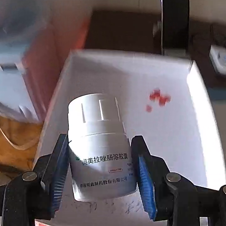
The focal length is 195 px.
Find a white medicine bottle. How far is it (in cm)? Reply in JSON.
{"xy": [99, 151], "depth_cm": 9.7}
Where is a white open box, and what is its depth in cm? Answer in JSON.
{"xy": [203, 110], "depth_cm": 30.4}
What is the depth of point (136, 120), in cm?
31.4
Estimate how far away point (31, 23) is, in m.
0.53
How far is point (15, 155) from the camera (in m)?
0.67
